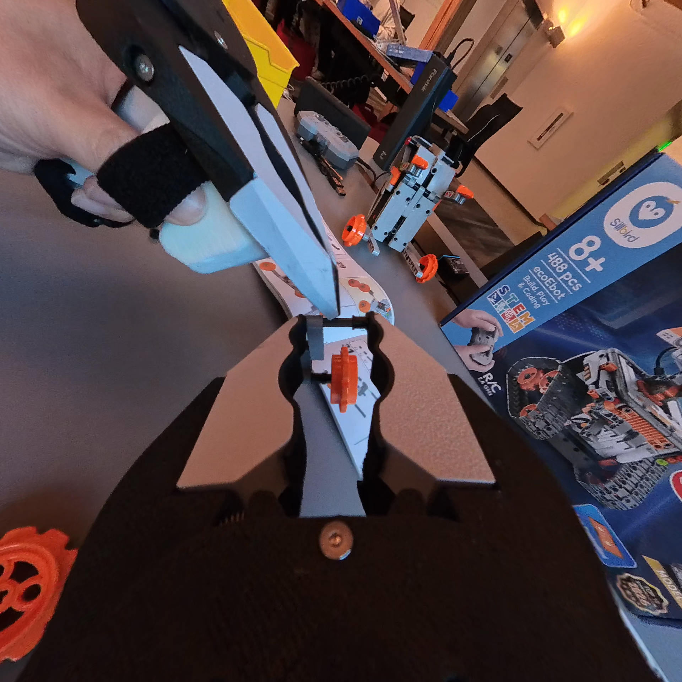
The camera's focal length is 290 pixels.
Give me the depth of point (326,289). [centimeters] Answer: 12.5 centimeters.
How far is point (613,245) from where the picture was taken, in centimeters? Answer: 23.0 centimeters.
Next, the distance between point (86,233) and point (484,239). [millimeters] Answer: 3901 millimeters.
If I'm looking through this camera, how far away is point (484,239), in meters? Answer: 3.414 meters.
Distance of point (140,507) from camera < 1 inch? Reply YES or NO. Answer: NO.
